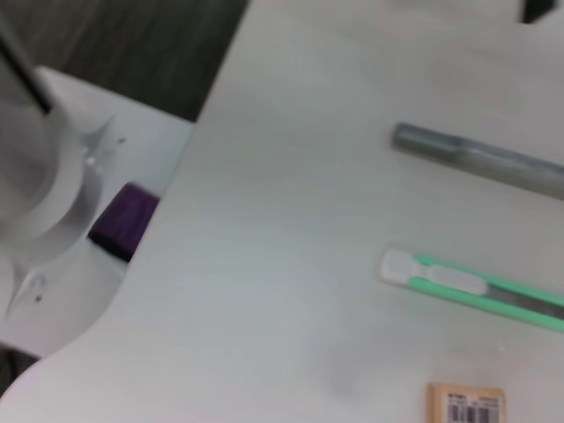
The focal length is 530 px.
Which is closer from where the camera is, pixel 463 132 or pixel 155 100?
pixel 463 132

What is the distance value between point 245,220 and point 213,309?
0.045 metres

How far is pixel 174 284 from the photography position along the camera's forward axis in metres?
0.247

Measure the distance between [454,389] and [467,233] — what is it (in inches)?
2.94

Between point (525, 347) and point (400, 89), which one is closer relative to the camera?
point (525, 347)

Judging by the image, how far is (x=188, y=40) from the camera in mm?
1110

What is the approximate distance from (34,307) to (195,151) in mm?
550

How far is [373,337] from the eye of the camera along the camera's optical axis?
0.247 m

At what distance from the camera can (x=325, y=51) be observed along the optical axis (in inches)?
11.50

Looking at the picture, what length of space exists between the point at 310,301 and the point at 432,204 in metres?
0.080

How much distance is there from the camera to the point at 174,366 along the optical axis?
9.29 inches

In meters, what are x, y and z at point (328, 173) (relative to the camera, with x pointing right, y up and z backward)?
(0.021, 0.020, -0.270)

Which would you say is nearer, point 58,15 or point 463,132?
point 463,132

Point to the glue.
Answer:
(480, 160)

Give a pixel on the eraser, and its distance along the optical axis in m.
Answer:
(467, 405), 0.238 m

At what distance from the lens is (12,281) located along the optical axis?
0.695 metres

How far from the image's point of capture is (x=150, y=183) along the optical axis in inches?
30.17

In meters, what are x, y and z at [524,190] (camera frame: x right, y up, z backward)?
(0.122, 0.011, -0.277)

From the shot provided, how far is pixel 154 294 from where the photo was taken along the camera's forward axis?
0.802 feet

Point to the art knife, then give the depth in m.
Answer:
[476,284], 0.256 m
